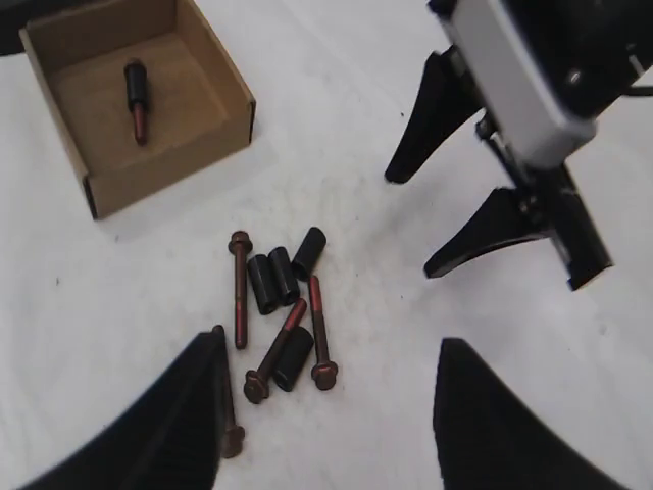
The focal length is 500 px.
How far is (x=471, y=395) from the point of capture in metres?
0.10

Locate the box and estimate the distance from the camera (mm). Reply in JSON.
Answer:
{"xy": [174, 153], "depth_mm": 329}

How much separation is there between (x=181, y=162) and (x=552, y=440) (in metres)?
0.30

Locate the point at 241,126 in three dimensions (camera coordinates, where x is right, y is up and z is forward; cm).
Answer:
(-6.1, 6.9, 35.7)

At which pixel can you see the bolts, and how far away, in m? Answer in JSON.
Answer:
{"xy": [240, 291], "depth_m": 0.325}

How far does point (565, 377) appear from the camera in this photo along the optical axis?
0.33 m

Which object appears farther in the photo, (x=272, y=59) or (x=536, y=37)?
(x=272, y=59)

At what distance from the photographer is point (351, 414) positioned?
0.30m

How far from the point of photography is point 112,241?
33.4 centimetres

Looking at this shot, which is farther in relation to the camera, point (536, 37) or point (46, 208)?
point (46, 208)

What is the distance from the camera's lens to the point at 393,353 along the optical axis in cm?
32.7

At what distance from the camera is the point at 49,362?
291 millimetres

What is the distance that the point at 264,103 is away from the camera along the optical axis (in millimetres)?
411

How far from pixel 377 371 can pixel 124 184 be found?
0.20 meters

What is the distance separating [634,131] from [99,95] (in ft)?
1.51

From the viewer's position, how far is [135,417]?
0.303 ft

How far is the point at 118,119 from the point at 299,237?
163mm

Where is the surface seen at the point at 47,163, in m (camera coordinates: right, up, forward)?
(-0.196, 0.042, 0.355)
